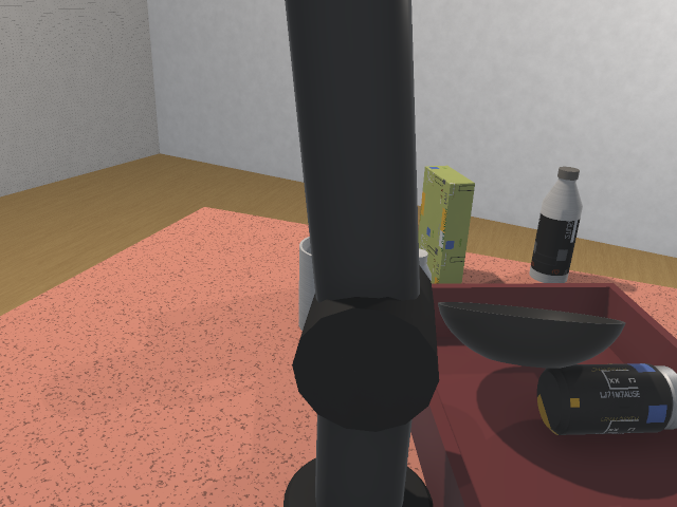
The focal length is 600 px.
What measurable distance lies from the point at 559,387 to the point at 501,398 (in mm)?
90

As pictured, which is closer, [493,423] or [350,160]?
[350,160]

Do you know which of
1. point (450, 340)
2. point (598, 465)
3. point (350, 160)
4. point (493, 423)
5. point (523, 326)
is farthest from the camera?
point (450, 340)

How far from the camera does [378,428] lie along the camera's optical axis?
1.288 ft

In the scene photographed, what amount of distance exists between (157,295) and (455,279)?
44.1cm

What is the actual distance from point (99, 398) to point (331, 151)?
17.65 inches

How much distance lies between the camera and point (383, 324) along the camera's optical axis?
14.24 inches

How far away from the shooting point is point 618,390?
0.584 m

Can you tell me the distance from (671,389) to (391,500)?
1.074 feet

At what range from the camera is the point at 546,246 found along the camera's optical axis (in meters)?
0.929

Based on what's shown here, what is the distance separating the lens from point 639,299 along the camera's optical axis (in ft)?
2.981

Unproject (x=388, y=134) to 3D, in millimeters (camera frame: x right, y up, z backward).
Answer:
(28, 67, -338)

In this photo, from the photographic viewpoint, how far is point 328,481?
0.445m

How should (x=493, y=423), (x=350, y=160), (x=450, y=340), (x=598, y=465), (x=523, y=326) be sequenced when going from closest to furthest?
(x=350, y=160) < (x=523, y=326) < (x=598, y=465) < (x=493, y=423) < (x=450, y=340)

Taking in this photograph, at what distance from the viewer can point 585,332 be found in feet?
1.765

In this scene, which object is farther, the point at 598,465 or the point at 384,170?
the point at 598,465

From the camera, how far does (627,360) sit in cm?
73.1

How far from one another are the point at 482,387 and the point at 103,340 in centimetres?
46.6

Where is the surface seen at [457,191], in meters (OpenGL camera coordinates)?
(0.168, 0.088, -0.847)

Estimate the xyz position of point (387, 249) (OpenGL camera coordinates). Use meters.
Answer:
(0.030, 0.002, -0.363)

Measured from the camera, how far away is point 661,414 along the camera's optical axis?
585 millimetres

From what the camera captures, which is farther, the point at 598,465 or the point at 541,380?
the point at 541,380

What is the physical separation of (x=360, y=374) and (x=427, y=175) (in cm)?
58.4
